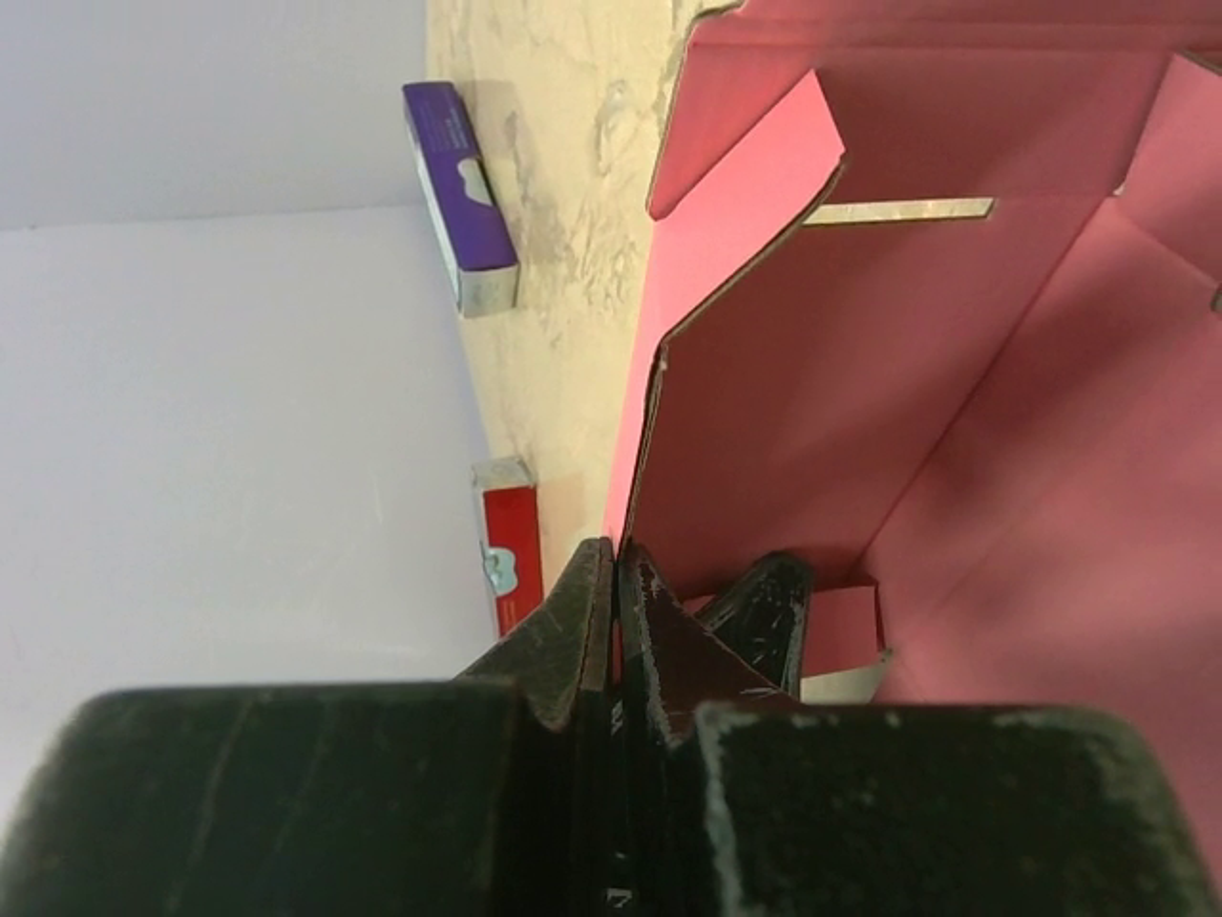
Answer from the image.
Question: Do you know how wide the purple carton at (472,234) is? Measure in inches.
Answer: My estimate is 1.7 inches.

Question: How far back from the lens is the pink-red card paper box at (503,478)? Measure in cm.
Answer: Approximately 58.9 centimeters.

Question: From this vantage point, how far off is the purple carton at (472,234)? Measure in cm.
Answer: Maybe 50.3 centimeters.

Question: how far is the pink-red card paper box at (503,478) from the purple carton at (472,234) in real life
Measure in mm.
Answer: 186 millimeters or so.

